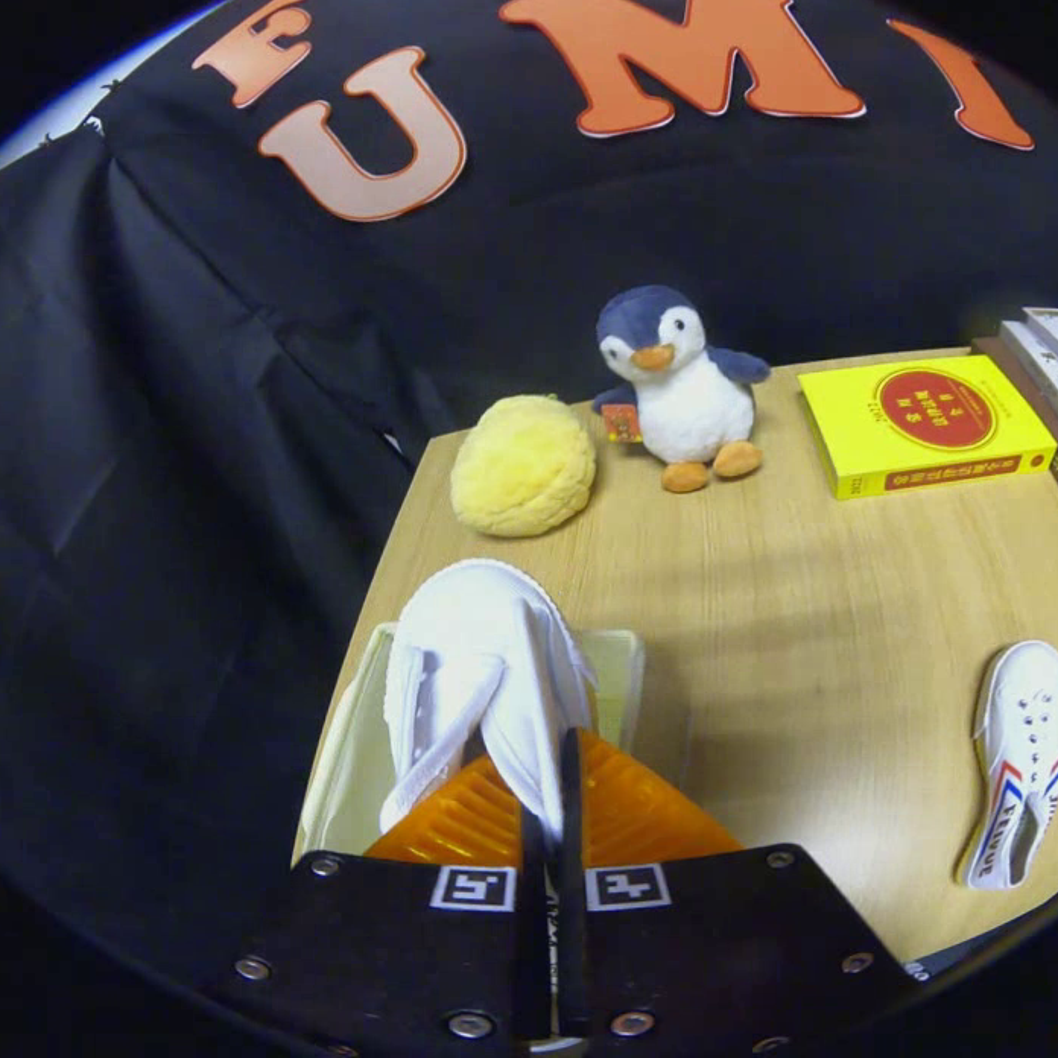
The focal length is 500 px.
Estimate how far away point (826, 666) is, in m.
0.330
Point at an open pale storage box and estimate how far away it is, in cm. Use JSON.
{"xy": [344, 756], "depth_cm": 26.6}
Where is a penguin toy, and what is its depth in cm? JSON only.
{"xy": [678, 389], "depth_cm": 43.0}
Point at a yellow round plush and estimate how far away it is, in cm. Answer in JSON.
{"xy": [523, 464], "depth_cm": 46.1}
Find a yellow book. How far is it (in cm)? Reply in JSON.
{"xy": [924, 424], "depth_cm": 37.7}
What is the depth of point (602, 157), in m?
0.424
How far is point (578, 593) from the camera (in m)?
0.468
